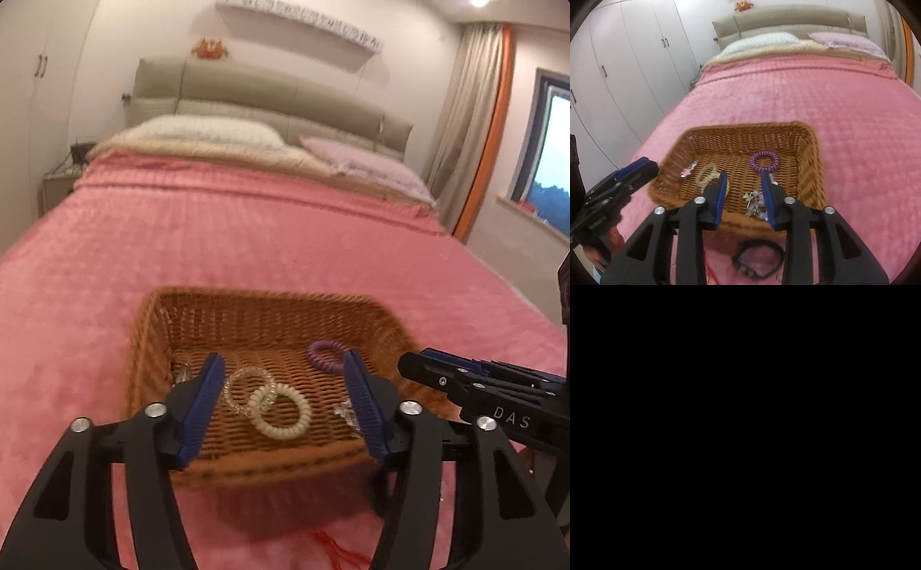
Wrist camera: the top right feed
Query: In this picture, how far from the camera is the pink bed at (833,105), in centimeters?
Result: 33.5 cm.
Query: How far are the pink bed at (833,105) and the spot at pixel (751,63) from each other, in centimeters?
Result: Roughly 70.9 cm.
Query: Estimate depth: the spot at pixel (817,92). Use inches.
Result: About 16.2 in from the camera.
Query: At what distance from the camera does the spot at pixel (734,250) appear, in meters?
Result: 0.153 m or so.
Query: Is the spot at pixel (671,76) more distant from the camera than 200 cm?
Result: No
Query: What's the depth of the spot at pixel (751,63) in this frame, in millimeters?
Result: 840 mm from the camera.
